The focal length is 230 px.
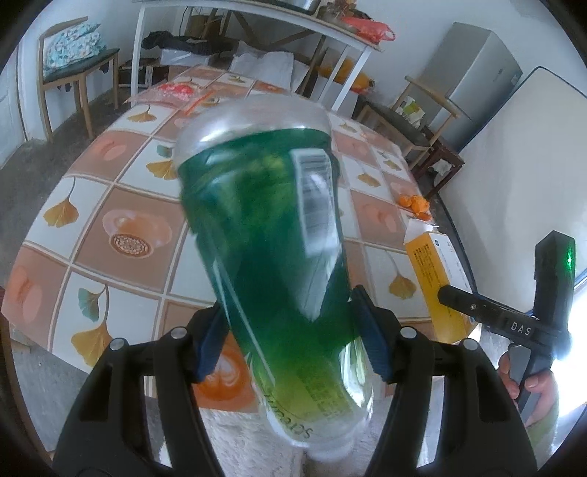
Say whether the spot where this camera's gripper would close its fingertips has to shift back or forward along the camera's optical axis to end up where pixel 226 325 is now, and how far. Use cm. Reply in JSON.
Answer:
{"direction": "back", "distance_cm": 4.2}

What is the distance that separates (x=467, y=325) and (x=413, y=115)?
6.614 feet

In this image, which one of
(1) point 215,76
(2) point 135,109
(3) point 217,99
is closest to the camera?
(2) point 135,109

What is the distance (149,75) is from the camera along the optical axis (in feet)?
3.510

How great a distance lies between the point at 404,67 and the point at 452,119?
116.4cm

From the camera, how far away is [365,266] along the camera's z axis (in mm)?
246

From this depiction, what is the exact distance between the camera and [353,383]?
8.3 cm

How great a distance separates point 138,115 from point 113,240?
234 millimetres

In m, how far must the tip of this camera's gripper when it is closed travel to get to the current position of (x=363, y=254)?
0.150

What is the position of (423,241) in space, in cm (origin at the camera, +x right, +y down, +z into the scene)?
(12.7, 0.8, 20.0)

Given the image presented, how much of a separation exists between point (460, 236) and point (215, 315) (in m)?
1.871

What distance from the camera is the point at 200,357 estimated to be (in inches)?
2.49

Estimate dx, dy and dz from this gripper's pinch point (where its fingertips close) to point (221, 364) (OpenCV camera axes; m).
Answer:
(-0.053, 0.059, 0.006)

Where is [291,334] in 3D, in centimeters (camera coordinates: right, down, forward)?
(-0.1, 3.9, 8.1)

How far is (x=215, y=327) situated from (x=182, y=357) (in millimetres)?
20

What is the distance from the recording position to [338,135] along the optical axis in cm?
44.0

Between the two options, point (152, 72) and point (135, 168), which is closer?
point (135, 168)

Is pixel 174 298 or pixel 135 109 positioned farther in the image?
pixel 135 109

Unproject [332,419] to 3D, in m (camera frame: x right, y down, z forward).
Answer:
(0.016, 0.080, 0.072)

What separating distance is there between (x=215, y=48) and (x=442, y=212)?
198.8 centimetres

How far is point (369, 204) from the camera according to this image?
324mm

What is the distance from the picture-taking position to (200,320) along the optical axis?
0.078 meters

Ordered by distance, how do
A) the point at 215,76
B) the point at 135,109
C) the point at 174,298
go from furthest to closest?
the point at 215,76, the point at 135,109, the point at 174,298

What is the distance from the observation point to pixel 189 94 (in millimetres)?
299

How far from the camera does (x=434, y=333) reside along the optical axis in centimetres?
22.0

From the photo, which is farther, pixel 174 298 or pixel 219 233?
pixel 174 298

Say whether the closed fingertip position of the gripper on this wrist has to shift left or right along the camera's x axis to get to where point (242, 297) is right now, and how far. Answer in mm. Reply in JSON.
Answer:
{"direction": "left", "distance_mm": 20}
